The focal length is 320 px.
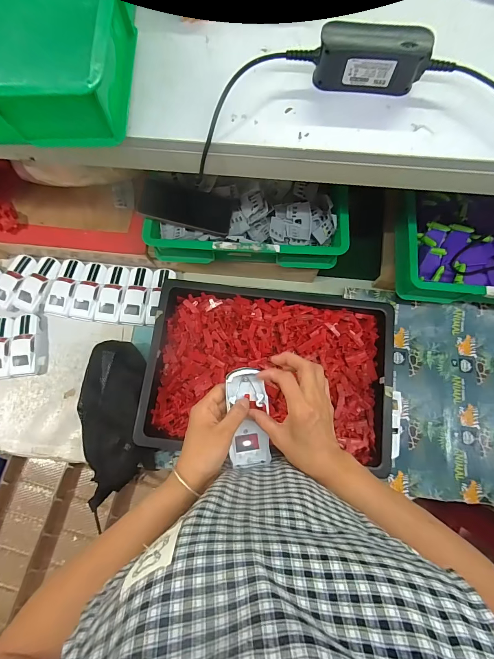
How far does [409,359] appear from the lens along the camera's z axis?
0.693 metres

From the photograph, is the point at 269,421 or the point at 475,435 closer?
the point at 269,421

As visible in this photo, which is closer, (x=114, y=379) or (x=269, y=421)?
(x=269, y=421)

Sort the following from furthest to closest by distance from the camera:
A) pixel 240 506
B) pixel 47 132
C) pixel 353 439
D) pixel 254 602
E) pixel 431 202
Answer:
1. pixel 431 202
2. pixel 353 439
3. pixel 47 132
4. pixel 240 506
5. pixel 254 602

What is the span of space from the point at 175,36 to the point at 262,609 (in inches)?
23.72

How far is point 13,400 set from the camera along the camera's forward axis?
68.4cm

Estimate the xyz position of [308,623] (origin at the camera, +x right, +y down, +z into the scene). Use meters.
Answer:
(0.032, 0.155, 0.171)

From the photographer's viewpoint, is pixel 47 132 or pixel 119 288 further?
pixel 119 288

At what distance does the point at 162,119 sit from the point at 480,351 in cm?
74.4

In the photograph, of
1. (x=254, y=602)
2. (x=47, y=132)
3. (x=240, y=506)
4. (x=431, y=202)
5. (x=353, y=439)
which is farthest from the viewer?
(x=431, y=202)

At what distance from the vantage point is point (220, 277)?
0.746 m

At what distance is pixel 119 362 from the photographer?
63.1 centimetres

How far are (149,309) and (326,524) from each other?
55.4 cm

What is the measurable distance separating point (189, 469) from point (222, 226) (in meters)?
0.467

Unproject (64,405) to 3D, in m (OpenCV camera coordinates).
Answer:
(-0.385, 0.160, 0.684)

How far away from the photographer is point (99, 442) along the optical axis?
0.600 meters

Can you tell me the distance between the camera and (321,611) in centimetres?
18.6

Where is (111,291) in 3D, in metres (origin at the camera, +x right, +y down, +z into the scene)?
(-0.298, -0.084, 0.711)

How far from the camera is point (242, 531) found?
24.2 cm

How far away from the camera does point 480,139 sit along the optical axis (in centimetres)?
38.3

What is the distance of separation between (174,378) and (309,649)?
0.512 metres

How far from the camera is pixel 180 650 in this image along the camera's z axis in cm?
16.7

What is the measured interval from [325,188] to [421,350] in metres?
0.394
